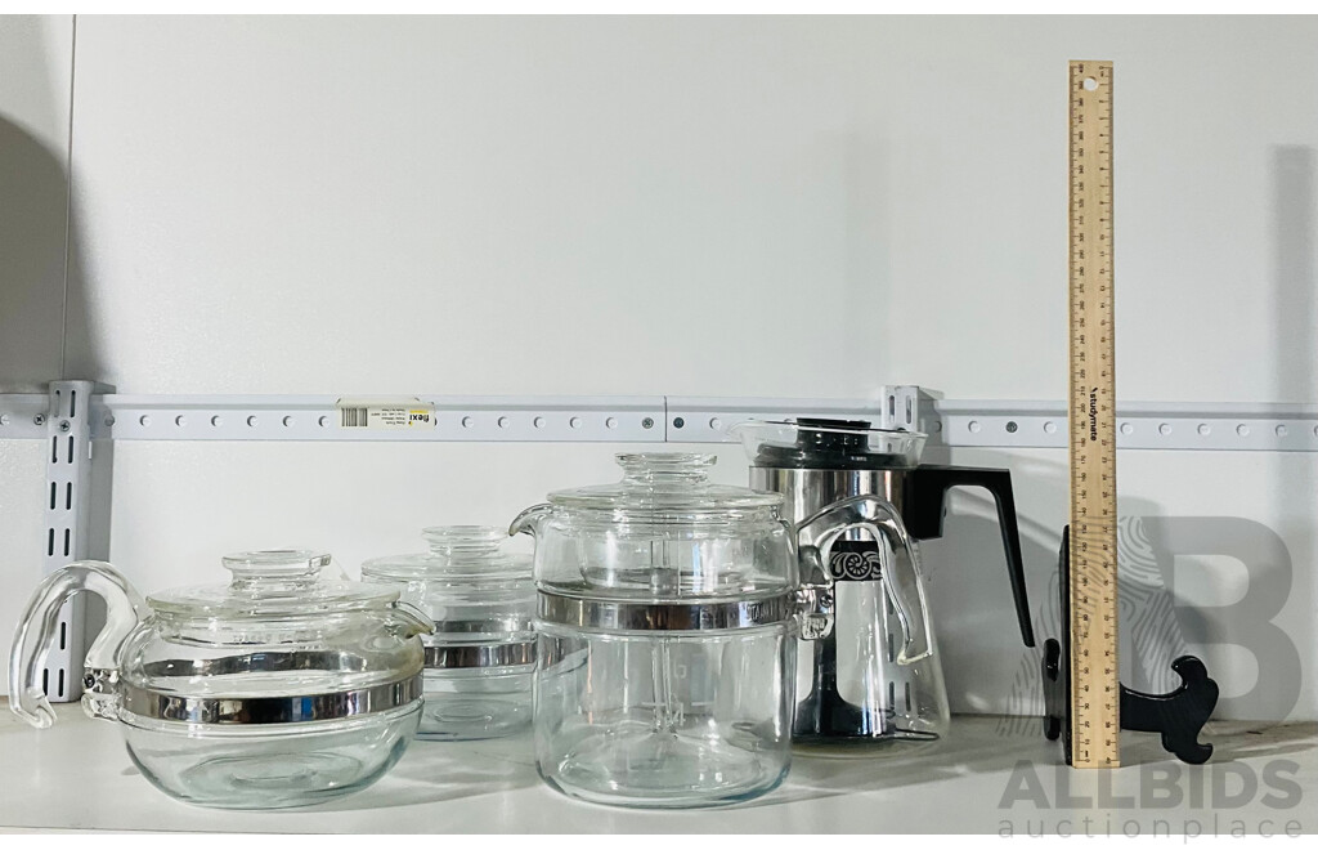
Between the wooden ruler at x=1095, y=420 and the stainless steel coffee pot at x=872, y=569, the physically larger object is the wooden ruler.
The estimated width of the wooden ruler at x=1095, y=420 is 2 centimeters.
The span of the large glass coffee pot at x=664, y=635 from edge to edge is 20 centimeters.
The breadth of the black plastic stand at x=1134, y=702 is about 10 centimeters.
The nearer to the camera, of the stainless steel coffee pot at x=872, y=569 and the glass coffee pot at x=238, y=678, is the glass coffee pot.
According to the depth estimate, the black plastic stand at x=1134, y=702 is 83 centimeters from the camera.
